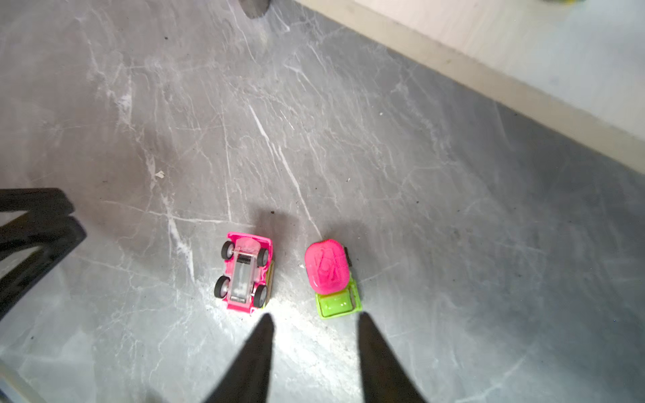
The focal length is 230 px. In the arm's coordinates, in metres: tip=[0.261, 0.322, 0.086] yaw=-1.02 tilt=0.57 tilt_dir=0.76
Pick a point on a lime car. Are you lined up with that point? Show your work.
Lime car: at (330, 278)
Where the gripper would land: (321, 291)
Offset right in the image ≈ 0.005 m
Offset up in the image ≈ 0.008 m
Image right, in the arm's axes = (cos(yaw), sin(yaw)) = (cos(-1.02), sin(-1.02)) = (0.523, -0.852)
Image up, in the arm's axes = (-sin(yaw), cos(yaw)) = (0.852, 0.523)
Move = offset right × image right + offset up × image up = 0.005 × (0.523, -0.852) + 0.008 × (0.852, 0.523) = (0.009, 0.000) m
Goal = tip + move = (0.261, 0.322) + (0.009, 0.000) = (0.270, 0.322) m
Length of the move = √(0.009² + 0.000²) = 0.009 m
Lined up (within 0.02 m)? 0.009 < 0.02, so yes
